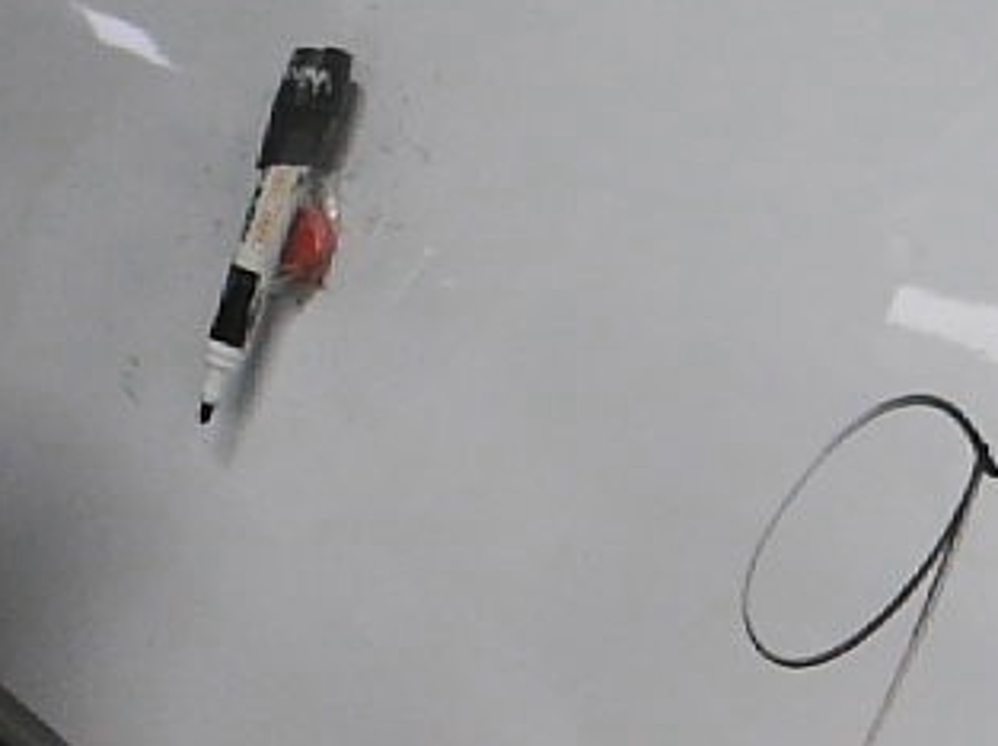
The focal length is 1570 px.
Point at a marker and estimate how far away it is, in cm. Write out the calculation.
Pixel: (307, 109)
Endpoints: (222, 398), (326, 50)
Size in pixels = √((326 - 222)² + (398 - 50)²) = 363 px
Actual size ≈ 12.9 cm
Depth = focal length · actual size / size in pixels = 1570 · 12.9 / 363 = 55.8 cm
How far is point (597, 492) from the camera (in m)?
0.494
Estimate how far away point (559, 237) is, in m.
0.510
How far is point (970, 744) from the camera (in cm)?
41.4
